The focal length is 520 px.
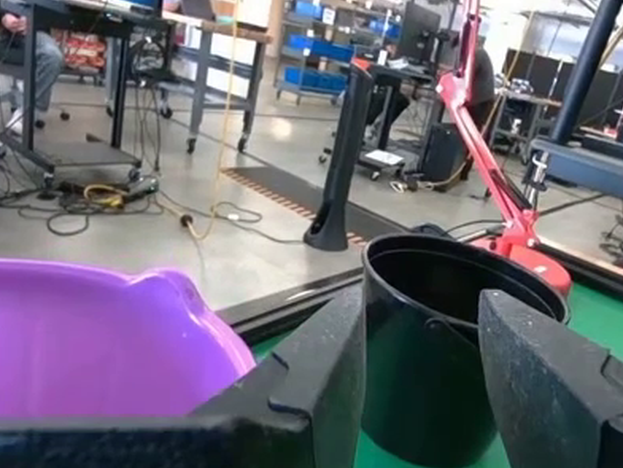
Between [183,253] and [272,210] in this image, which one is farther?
[272,210]

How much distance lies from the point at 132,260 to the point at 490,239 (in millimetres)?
1976

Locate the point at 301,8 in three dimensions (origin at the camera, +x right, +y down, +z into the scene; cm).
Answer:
(-9.7, -240.5, 549.3)

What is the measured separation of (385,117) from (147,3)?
94.71 inches

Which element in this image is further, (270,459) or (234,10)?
(234,10)

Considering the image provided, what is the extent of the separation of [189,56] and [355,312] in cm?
431.4

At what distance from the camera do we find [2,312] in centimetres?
21.5

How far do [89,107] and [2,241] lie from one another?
2.296 m

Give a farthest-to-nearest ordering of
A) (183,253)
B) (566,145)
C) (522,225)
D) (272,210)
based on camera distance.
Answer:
1. (272,210)
2. (183,253)
3. (566,145)
4. (522,225)

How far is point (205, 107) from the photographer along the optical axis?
459.1cm

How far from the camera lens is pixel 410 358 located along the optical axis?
0.993 ft

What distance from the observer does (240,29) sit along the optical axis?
384.8cm

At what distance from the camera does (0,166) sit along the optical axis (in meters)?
2.913

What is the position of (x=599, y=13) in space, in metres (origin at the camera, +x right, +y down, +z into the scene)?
(0.612, -0.469, 1.009)

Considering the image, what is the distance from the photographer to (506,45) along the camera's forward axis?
495.5 cm

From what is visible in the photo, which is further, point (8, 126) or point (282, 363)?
point (8, 126)

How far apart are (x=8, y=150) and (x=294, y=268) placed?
172.9 centimetres

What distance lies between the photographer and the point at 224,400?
6.5cm

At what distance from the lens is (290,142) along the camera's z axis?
5.053 m

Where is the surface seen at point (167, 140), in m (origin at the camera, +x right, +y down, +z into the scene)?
(-1.110, -0.734, 4.203)

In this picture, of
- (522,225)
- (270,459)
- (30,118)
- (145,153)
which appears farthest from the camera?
(145,153)

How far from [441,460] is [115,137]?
11.248 feet

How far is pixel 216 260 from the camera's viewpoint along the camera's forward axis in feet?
8.356
